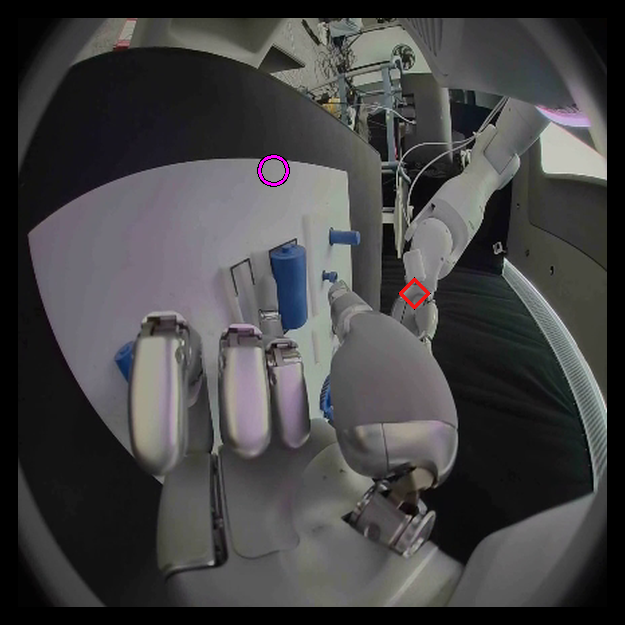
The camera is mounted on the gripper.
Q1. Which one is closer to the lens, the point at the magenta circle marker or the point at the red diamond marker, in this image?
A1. the point at the magenta circle marker

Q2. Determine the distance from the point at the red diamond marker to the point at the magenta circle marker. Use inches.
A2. about 11.6 inches

